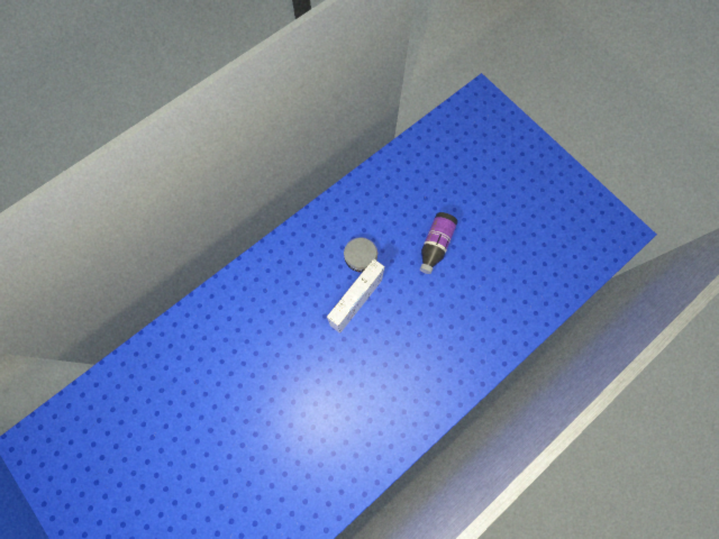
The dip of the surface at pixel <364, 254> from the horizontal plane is 0°.
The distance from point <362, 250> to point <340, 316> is 8.3 inches.
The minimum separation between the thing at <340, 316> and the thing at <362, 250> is 0.5 inches.
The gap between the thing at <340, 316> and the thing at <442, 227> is 3.8 inches.
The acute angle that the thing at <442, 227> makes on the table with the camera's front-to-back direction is 22°.
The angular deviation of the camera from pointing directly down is 16°.
